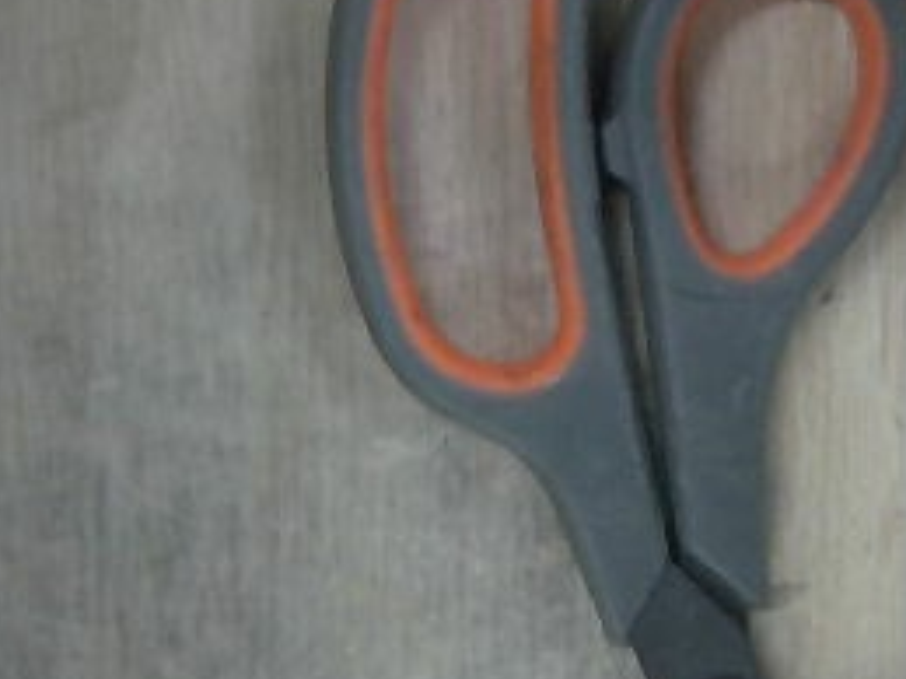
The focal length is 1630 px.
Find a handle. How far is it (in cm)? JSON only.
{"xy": [554, 404], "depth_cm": 21.0}
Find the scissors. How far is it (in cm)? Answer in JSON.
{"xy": [655, 474], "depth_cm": 21.5}
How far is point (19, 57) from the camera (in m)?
0.205
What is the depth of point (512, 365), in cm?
21.0
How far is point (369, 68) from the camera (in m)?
0.205
